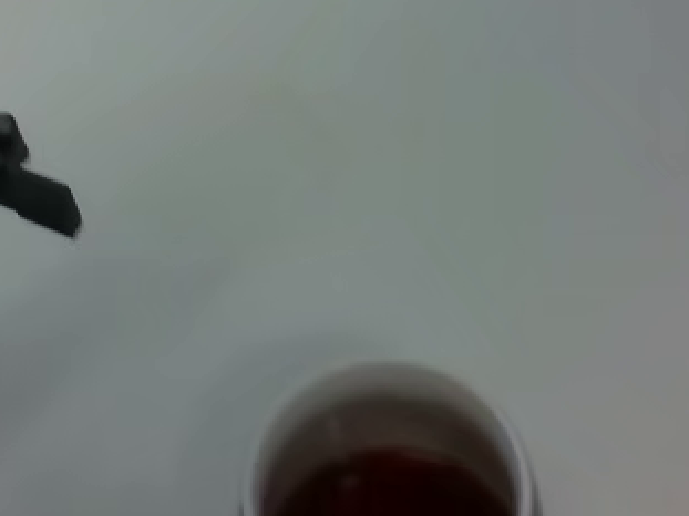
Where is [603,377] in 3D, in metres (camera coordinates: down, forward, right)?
(0.042, 0.484, 0.091)

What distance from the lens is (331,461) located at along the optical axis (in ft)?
1.43

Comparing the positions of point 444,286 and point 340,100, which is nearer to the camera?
point 444,286

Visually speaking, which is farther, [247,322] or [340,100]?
[340,100]

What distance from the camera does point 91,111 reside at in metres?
0.57

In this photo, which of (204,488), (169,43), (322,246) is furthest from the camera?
(169,43)

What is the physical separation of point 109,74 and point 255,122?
73 millimetres

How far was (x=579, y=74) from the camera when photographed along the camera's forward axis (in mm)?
561

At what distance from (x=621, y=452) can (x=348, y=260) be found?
0.12 meters

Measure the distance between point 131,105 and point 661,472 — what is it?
262mm

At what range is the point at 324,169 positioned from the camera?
21.36 inches

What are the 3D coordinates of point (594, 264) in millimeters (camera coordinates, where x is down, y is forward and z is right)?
(2, 509, 93)

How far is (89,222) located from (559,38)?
21.3cm

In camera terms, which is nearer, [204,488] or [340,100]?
[204,488]

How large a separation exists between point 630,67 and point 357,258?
145 mm

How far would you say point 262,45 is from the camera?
0.58 metres

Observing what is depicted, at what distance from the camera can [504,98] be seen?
55.6 cm

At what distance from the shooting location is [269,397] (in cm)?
48.7

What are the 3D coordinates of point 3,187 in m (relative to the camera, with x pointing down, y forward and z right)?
(-0.020, 0.366, -0.094)

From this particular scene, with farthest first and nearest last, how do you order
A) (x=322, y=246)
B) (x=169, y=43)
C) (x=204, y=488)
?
1. (x=169, y=43)
2. (x=322, y=246)
3. (x=204, y=488)

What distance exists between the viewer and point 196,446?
1.569ft

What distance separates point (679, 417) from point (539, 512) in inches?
2.40

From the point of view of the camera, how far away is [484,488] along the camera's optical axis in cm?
42.8
